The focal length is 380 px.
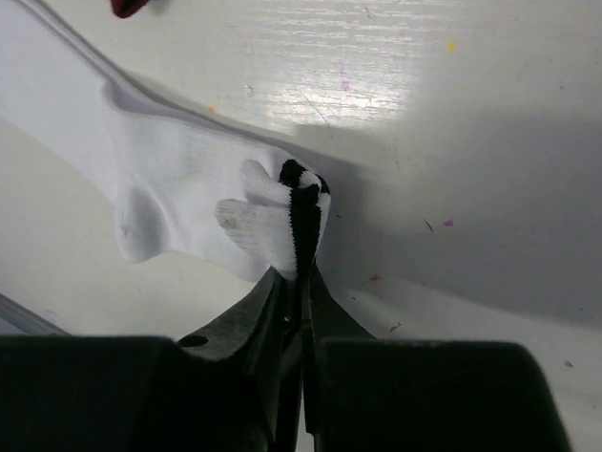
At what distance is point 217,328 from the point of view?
85 millimetres

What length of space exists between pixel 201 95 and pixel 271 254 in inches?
2.65

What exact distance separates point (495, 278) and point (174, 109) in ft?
0.456

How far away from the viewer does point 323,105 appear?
121 mm

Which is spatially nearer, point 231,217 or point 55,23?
point 231,217

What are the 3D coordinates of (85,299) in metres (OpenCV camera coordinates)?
(-0.209, 0.071, 0.365)

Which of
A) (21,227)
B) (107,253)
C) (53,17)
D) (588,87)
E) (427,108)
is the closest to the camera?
(588,87)

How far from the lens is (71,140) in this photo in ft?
0.695

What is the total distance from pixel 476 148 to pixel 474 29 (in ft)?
0.101

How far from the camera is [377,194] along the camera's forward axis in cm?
12.9

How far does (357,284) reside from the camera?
15.9 cm

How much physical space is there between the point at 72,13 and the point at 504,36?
16.4 centimetres

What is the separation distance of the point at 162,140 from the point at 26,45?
0.089 m

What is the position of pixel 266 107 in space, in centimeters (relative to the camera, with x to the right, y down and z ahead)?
(-1.2, -4.2, 13.3)

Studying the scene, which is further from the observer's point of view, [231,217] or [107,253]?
[107,253]

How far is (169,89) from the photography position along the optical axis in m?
0.151

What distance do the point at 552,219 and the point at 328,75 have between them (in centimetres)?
7.8

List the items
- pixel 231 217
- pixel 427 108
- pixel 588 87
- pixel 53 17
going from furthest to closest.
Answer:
1. pixel 53 17
2. pixel 231 217
3. pixel 427 108
4. pixel 588 87

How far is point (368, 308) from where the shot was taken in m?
0.165

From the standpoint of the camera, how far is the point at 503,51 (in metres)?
0.088

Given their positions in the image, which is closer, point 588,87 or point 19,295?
point 588,87

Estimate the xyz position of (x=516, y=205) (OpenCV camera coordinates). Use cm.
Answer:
(6.3, -0.6, 10.7)

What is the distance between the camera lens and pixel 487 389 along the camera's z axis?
0.032 m
